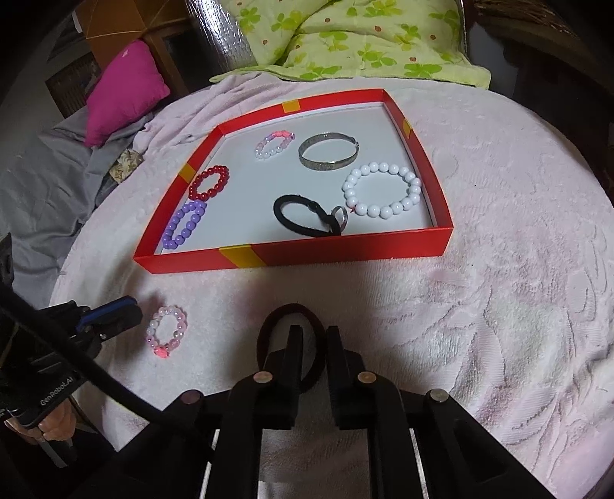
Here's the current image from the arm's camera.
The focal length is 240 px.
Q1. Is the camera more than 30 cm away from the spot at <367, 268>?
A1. nope

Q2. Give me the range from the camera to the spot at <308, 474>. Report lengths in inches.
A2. ~3.7 in

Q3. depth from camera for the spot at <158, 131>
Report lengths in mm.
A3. ~471 mm

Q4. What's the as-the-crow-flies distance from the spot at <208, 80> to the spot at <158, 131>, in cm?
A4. ~50.5 cm

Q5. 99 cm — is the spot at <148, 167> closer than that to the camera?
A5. yep

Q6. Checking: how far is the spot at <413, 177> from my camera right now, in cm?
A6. ~17.3 cm

